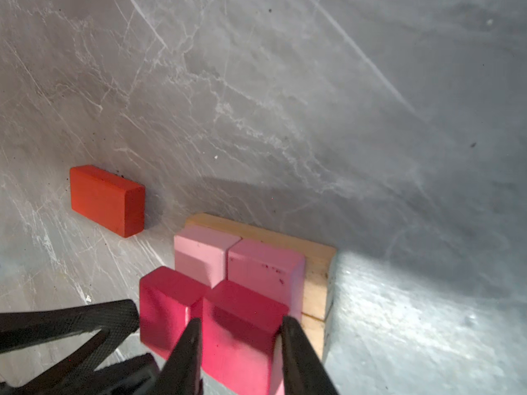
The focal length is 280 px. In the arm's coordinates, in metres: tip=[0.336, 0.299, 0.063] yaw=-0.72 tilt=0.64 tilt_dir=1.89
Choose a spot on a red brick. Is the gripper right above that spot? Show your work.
Red brick: pixel (107, 200)
Where the gripper would land: (245, 326)
Error right in the image ~ -0.119 m
Error up in the image ~ 0.021 m
Image right, in the arm's axes = (cos(yaw), sin(yaw)) = (cos(-0.72), sin(-0.72)) = (0.752, -0.659)
Image up, in the arm's axes = (-sin(yaw), cos(yaw)) = (0.659, 0.752)
Move = error right * image right + error up * image up = -0.119 * (0.752, -0.659) + 0.021 * (0.659, 0.752) = (-0.076, 0.094) m
Goal = tip + move = (0.336, 0.299) + (-0.076, 0.094) = (0.260, 0.393) m
Length of the move = sqrt((-0.076)**2 + 0.094**2) = 0.121 m
Lined up (within 0.02 m)? 0.121 >= 0.02, so no
